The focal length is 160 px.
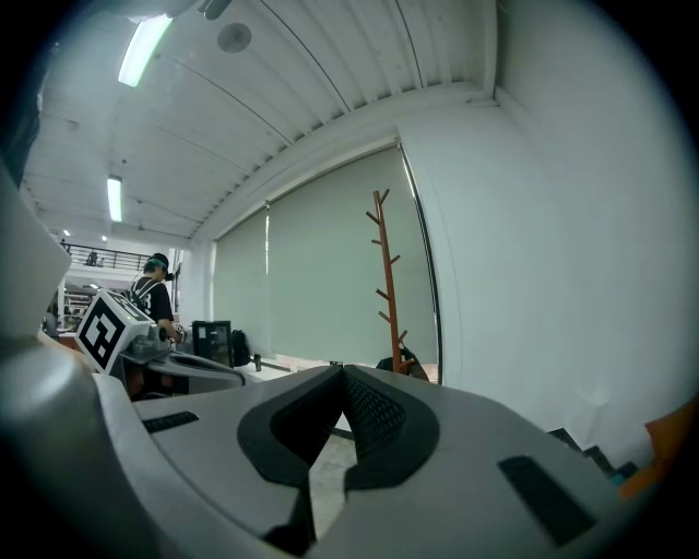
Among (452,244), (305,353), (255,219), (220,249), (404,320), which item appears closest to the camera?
(452,244)

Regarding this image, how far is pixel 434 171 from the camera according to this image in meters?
0.923

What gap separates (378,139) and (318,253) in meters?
1.213

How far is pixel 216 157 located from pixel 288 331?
2.155 m

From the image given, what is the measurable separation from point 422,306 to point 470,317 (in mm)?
370

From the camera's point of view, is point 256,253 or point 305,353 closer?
point 305,353

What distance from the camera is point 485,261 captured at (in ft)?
2.511

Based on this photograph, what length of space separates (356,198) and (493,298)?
1.292m

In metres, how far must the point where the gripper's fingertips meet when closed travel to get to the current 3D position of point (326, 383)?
0.027

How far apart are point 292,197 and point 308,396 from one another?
2.073 m

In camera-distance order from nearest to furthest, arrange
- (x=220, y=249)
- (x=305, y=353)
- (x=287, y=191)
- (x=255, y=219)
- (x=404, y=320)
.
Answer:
(x=404, y=320) → (x=305, y=353) → (x=287, y=191) → (x=255, y=219) → (x=220, y=249)

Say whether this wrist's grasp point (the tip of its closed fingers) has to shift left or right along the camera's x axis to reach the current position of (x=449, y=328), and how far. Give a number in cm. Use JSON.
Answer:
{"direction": "right", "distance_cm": 57.3}

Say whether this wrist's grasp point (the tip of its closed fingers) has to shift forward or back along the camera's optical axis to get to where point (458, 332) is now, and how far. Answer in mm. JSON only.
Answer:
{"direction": "forward", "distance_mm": 690}

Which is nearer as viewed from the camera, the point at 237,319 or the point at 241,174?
the point at 241,174

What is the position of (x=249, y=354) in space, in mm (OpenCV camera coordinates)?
(-1312, 977, 1911)

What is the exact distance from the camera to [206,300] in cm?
238.1

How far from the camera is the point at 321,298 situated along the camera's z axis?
1467mm

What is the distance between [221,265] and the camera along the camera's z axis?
7.737 ft

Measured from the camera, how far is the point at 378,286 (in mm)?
1264

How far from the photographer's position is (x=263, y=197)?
1812mm

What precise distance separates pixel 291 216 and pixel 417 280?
1462 mm

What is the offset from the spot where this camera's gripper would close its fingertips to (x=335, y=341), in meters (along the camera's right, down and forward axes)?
(-0.098, 0.467, 1.273)

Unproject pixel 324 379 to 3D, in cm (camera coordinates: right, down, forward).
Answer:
(-1.3, 5.3, 8.2)

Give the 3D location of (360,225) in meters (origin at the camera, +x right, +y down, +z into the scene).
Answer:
(0.110, -0.475, 1.362)

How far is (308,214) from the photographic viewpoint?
5.298 ft

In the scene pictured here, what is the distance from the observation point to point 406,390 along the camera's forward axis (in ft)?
0.217

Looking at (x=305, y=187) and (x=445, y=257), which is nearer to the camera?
(x=445, y=257)
